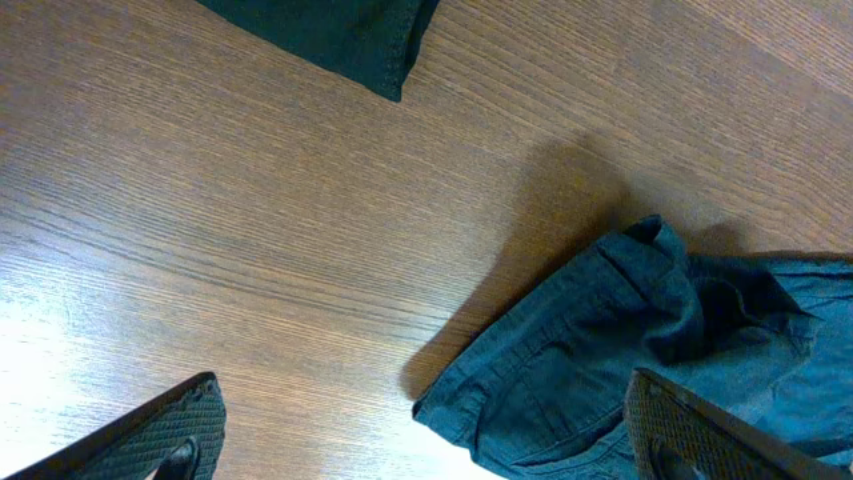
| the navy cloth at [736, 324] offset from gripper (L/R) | Right by 21.9 cm |
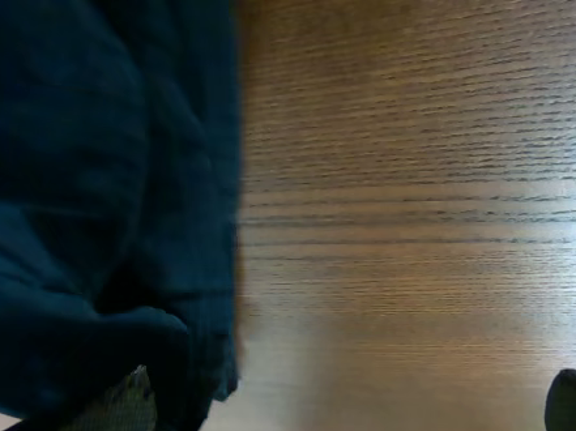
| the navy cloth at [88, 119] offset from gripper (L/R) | Left by 9.0 cm |
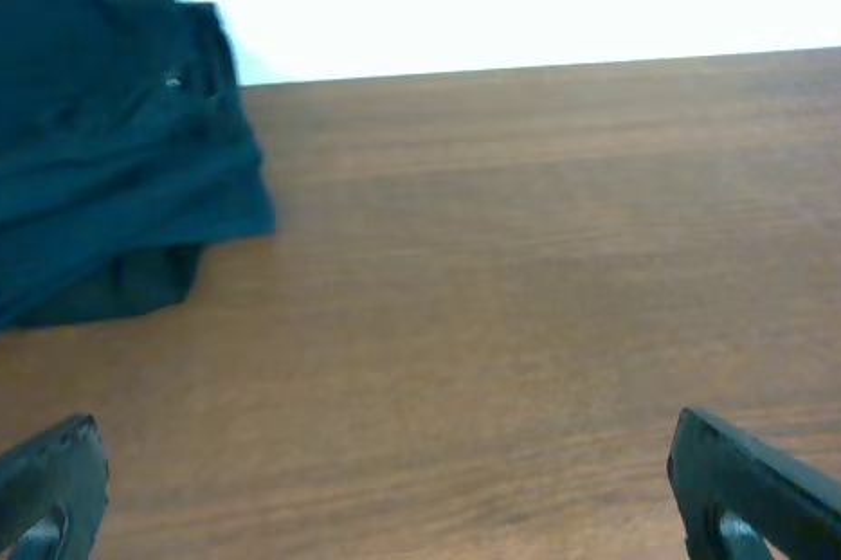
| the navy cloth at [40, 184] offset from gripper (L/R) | Left by 21.7 cm |
